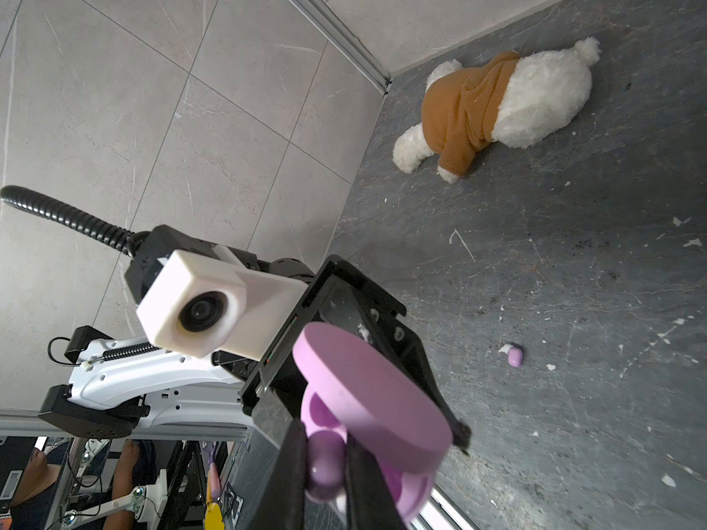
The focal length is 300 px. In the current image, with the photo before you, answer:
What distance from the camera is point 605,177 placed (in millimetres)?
384

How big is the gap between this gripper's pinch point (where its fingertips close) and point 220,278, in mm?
64

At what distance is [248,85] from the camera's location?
67.3 centimetres

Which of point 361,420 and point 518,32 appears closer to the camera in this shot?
point 361,420

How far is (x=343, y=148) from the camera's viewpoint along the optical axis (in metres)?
0.845

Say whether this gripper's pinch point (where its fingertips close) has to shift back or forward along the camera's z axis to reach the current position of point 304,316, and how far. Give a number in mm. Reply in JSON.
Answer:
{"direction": "forward", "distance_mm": 66}

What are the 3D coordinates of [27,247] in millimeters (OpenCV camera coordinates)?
(-608, -30, 497)

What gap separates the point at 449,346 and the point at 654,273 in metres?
0.231

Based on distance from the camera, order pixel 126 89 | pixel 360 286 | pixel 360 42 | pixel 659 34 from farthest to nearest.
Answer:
pixel 360 42
pixel 126 89
pixel 659 34
pixel 360 286

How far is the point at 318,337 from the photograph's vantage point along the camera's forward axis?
0.335 ft

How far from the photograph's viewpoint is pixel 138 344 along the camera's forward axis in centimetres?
32.0

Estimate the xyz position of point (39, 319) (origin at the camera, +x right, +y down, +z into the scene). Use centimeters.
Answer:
(-61.5, 10.1, 52.4)

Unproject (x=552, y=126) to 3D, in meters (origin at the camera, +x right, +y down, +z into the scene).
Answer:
(0.245, -0.161, 0.395)

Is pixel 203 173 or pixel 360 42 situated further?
pixel 360 42

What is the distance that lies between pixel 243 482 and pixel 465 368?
0.652 metres

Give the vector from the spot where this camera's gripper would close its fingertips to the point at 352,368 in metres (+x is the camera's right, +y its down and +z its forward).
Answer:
(0.009, -0.020, 0.001)

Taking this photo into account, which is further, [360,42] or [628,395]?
[360,42]

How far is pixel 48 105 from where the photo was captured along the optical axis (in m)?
0.484

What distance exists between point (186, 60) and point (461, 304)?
0.700m

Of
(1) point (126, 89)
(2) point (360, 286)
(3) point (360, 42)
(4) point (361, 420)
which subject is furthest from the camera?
(3) point (360, 42)

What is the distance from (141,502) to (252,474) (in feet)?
2.386

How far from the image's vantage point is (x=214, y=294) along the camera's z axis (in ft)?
0.375

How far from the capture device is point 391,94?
0.785 metres

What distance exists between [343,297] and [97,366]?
13.86 inches

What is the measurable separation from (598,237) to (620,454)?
0.210 m

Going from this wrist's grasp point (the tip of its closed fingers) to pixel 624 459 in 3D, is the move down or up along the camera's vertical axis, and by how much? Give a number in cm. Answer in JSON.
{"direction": "down", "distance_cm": 11.9}

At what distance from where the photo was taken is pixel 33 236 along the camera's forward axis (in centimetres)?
50.0
